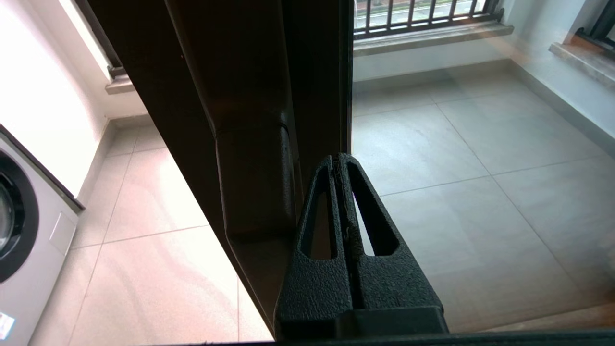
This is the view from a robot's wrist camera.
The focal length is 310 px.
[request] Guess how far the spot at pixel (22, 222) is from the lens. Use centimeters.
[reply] approximately 102.0 centimeters
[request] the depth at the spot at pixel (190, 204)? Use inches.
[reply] approximately 52.7 inches
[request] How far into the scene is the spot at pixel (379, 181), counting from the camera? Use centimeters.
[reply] approximately 144.3 centimeters
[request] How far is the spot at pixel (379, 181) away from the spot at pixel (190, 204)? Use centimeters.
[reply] approximately 85.6 centimeters
